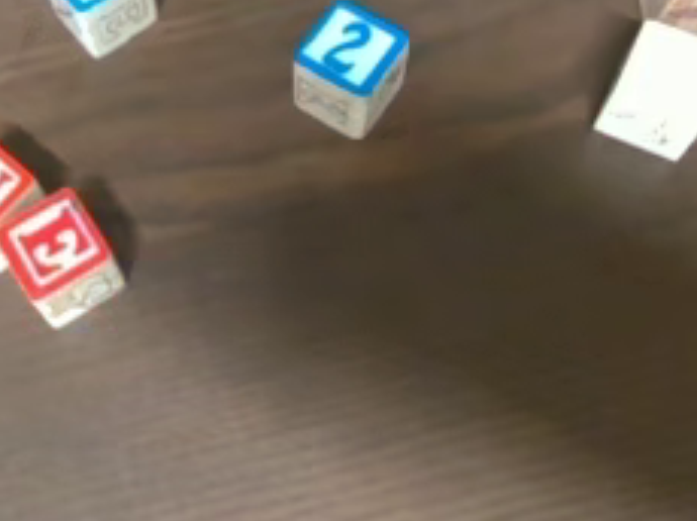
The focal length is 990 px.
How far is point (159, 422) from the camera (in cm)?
32.6
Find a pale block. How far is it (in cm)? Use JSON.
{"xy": [656, 113], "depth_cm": 32.1}
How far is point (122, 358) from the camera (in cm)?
33.5
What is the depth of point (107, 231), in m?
0.350
